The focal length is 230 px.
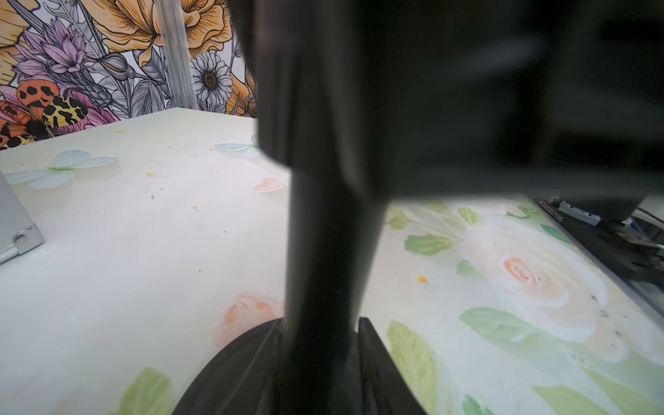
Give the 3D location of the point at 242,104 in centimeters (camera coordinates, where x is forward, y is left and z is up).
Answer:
(63.1, 22.3, 24.3)

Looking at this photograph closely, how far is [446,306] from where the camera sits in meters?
0.168

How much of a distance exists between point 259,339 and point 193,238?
11.3 cm

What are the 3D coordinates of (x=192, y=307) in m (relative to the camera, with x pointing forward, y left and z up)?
(0.153, 0.087, -0.066)

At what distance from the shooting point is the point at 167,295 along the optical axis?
6.23 inches

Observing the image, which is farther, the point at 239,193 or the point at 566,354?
the point at 239,193

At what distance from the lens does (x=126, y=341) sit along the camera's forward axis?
0.434 feet

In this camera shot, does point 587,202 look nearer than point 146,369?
No

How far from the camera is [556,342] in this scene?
152 mm

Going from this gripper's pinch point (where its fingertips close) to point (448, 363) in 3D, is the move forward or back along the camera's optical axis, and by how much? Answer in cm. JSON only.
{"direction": "forward", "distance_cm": 4.1}

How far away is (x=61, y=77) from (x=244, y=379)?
0.593 m

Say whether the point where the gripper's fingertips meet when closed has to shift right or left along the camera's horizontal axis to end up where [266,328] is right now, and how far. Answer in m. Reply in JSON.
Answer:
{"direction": "left", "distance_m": 0.036}

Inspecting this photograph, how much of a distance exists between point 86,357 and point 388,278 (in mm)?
190

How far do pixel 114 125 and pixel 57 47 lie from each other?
0.129m

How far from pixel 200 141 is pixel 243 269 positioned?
30.8 cm

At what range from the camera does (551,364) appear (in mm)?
140

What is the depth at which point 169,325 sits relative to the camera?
0.463 feet

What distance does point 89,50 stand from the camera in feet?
1.401

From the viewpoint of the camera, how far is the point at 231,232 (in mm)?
218

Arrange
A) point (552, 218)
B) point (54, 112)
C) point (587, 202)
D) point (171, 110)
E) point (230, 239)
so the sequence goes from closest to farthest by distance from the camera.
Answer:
point (230, 239) < point (587, 202) < point (552, 218) < point (54, 112) < point (171, 110)

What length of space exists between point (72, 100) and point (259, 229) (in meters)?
0.475

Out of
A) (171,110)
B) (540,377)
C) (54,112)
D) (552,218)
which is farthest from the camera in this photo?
(171,110)

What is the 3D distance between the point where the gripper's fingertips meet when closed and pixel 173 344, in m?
0.098

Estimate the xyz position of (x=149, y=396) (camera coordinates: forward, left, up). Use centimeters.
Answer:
(11.2, 8.5, -8.9)

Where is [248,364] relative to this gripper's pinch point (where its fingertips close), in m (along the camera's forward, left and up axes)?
(0.024, 0.039, -0.028)

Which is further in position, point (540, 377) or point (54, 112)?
point (54, 112)

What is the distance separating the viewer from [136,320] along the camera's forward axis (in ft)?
0.468
